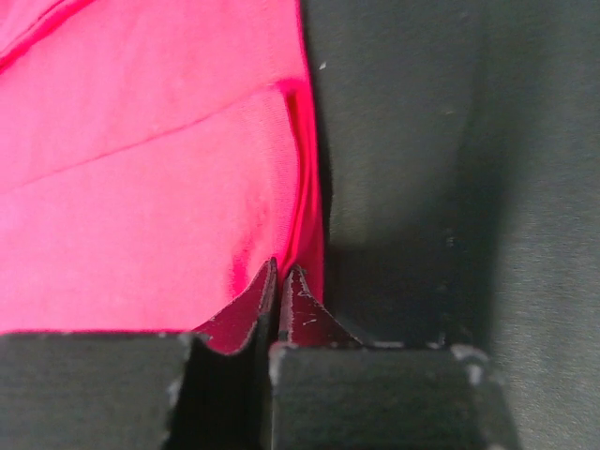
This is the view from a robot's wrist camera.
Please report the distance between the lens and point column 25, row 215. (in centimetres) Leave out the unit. 24.4
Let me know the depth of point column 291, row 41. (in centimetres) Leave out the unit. 14.9
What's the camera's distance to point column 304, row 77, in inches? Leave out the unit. 5.7
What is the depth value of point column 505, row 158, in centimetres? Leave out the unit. 11.7
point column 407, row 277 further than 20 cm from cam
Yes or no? no
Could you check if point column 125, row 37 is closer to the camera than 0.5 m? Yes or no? yes
